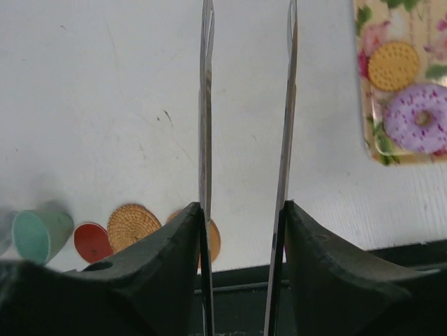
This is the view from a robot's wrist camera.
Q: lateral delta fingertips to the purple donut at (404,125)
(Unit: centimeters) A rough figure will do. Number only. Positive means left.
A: -15
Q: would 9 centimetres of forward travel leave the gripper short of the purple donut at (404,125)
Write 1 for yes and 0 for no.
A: 1
